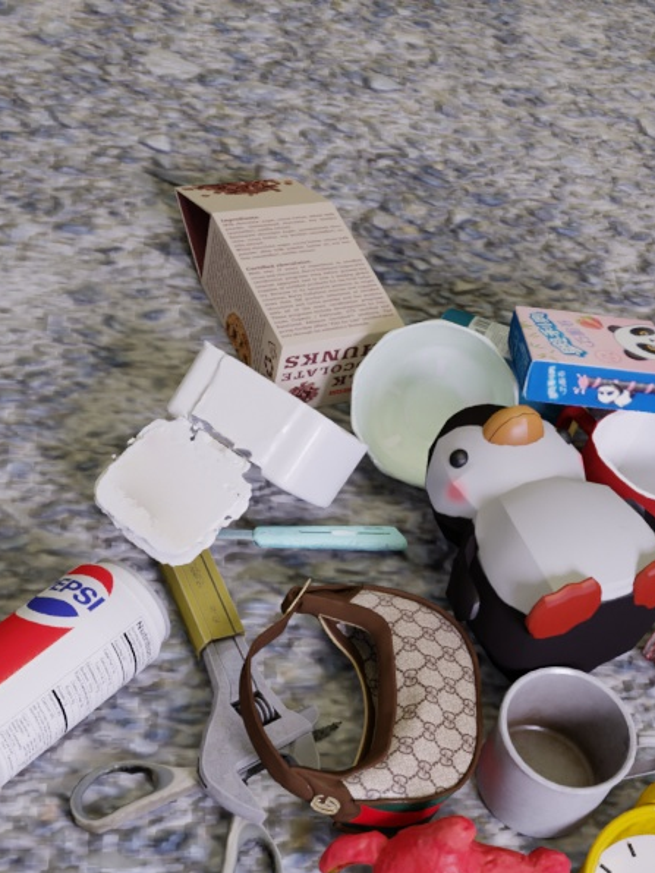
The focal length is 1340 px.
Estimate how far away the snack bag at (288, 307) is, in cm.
100.0
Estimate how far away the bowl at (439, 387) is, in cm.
95.1
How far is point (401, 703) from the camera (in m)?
0.761
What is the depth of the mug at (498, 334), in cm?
100.4
